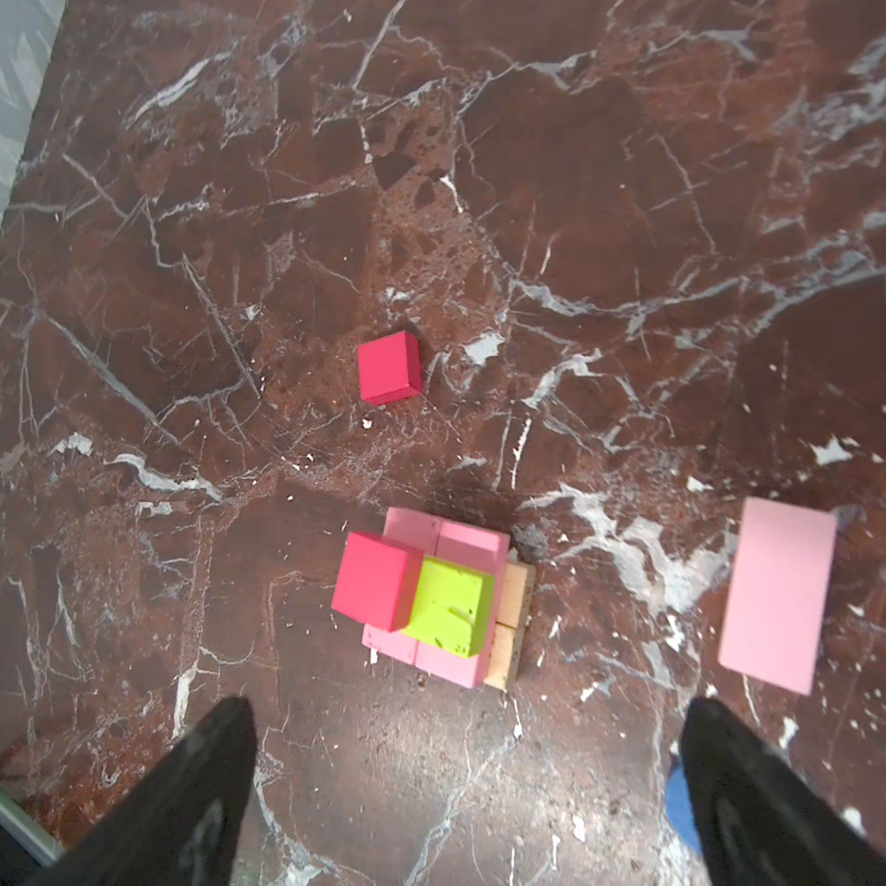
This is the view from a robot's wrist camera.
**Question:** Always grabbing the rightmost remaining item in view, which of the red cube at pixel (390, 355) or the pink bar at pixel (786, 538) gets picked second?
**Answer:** the red cube

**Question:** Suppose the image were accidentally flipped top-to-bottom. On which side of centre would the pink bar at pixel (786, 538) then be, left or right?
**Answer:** right

